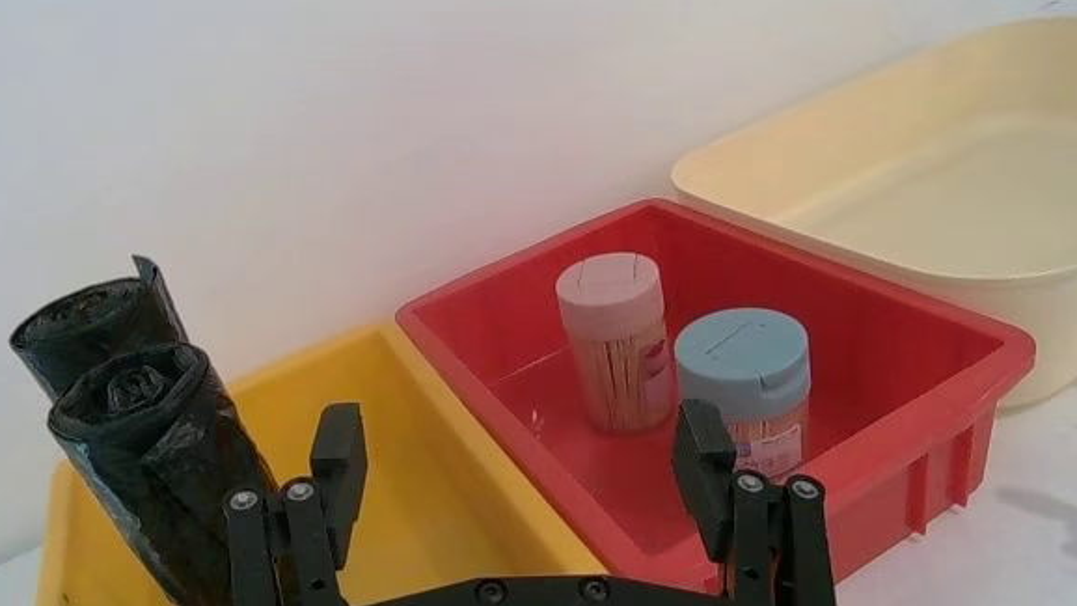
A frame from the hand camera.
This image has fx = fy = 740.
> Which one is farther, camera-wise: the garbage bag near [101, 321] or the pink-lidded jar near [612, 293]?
Comparing how far the garbage bag near [101, 321] and the pink-lidded jar near [612, 293] are from the camera, the farther is the pink-lidded jar.
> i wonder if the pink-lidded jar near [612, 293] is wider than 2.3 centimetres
yes
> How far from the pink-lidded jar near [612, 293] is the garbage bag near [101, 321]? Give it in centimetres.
The real-world distance between the garbage bag near [101, 321] and the pink-lidded jar near [612, 293] is approximately 20.8 centimetres.
